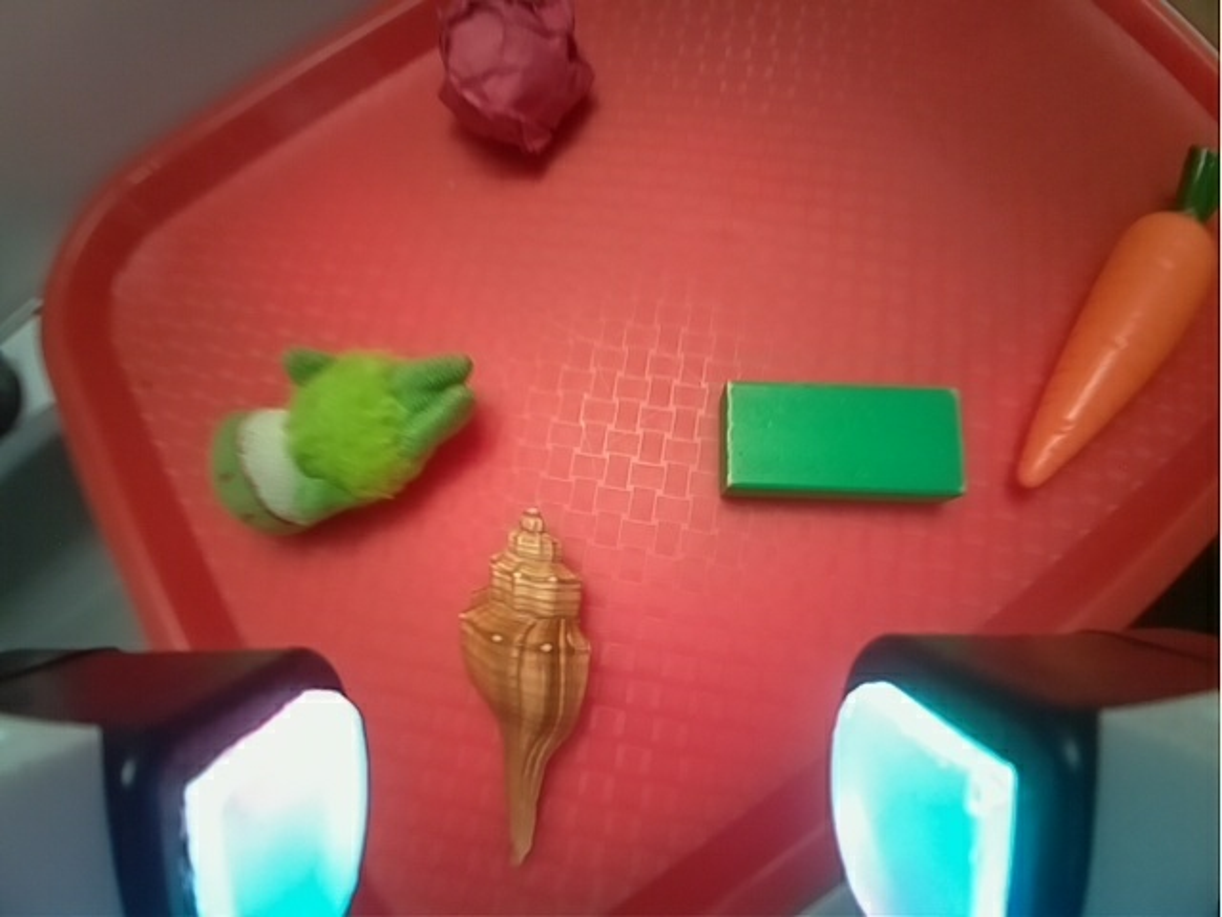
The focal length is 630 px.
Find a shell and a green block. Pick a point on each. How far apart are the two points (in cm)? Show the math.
Shell: at (526, 675), depth ≈ 14.1 cm
Green block: at (842, 442), depth ≈ 16.1 cm
Gap in the image plane ≈ 9.6 cm
Depth gap = 16.1 - 14.1 = 2.0 cm
Straight-line distance = √(gap in the image plane² + depth gap²) = √(9.6² + 2.0²) = 9.8 cm
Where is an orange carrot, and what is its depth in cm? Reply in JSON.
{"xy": [1119, 342], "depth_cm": 15.7}
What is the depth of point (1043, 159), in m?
0.193
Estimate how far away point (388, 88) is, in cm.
22.9
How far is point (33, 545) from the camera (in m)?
0.210
